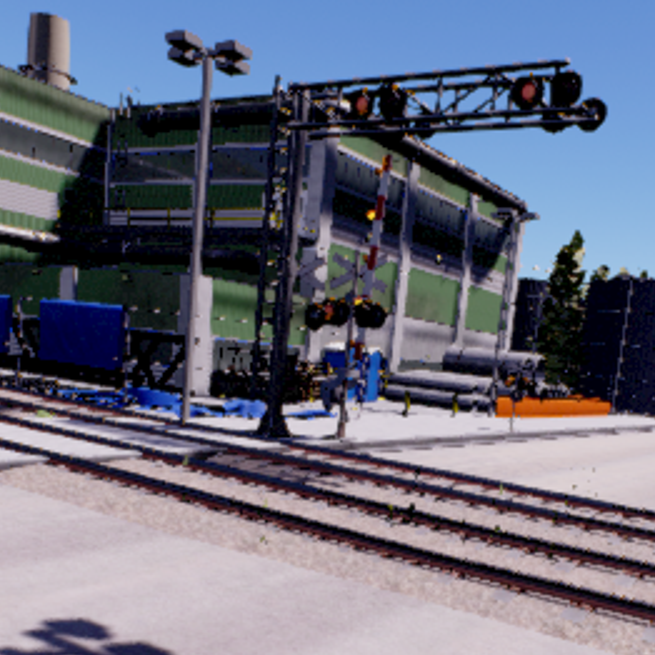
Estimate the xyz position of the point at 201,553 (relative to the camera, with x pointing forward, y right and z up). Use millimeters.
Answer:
(9882, -1568, -2868)

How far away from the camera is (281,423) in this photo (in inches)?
847

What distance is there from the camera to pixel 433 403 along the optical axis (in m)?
45.5

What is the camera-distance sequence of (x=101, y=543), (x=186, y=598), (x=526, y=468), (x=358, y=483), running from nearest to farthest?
(x=186, y=598) < (x=101, y=543) < (x=358, y=483) < (x=526, y=468)

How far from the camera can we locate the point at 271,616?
770 centimetres

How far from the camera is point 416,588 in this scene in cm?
894

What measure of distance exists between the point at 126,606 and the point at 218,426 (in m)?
15.0

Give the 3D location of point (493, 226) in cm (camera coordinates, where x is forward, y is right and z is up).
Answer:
(5866, 1208, 680)

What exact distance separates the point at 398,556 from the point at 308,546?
1240mm

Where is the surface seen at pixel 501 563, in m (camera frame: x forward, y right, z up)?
(10.27, 2.36, -3.20)

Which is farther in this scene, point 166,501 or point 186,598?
point 166,501

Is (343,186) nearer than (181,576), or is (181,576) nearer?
(181,576)

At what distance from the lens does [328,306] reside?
73.3 ft

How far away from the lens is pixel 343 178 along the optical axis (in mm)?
44127

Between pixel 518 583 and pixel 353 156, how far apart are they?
123ft

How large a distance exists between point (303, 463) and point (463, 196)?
4050 cm

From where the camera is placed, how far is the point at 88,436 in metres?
17.1

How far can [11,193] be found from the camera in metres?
47.2

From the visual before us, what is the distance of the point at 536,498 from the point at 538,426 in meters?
21.4

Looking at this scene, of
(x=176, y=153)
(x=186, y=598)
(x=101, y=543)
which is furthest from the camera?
(x=176, y=153)

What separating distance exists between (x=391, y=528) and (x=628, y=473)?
14.0 meters

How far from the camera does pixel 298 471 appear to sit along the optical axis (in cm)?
1663
